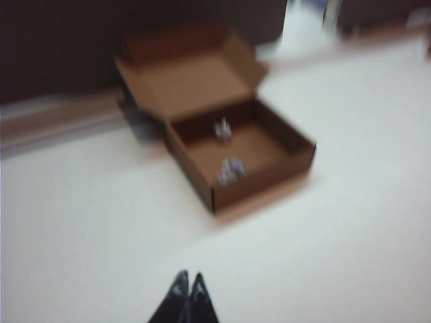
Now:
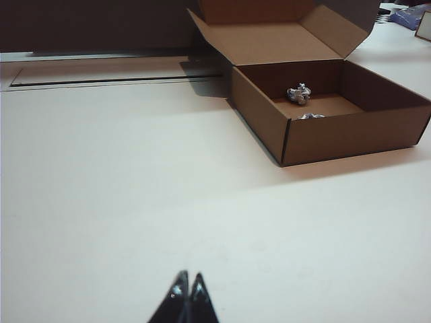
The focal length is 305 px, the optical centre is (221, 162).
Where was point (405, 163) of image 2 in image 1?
[301, 190]
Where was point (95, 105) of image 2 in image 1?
[50, 172]
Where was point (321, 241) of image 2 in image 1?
[241, 276]
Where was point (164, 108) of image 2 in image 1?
[112, 163]
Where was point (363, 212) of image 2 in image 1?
[269, 244]
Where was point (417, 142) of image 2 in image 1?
[309, 166]
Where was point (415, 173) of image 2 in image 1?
[307, 199]
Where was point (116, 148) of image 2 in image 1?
[80, 219]
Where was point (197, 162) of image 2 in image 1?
[148, 221]
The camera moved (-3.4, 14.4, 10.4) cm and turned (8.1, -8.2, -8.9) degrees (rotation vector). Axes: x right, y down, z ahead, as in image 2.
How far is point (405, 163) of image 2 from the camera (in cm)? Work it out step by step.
Match in image 1: (301, 190)
Lens distortion: small
With the camera's turn undone = (301, 190) rotated by (-8.1, 8.2, 8.9) degrees = (343, 253)
Parallax in y = 253 - 163 = 90 px
Pixels from centre = 253 - 162 = 91 px
Depth = (focal length × move down - pixels from centre × move ahead) / parallax = (305 × 14.4 - 91 × 10.4) / 90 = (4392 - 946.4) / 90 = 3445.6 / 90 = 38.3 cm
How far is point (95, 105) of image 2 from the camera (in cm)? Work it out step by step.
Match in image 1: (50, 172)
Lens distortion: small
With the camera's turn undone = (50, 172) rotated by (-8.1, 8.2, 8.9) degrees = (99, 191)
Parallax in y = 191 - 105 = 86 px
Pixels from centre = 191 - 162 = 29 px
Depth = (focal length × move down - pixels from centre × move ahead) / parallax = (305 × 14.4 - 29 × 10.4) / 86 = (4392 - 301.6) / 86 = 4090.4 / 86 = 47.6 cm
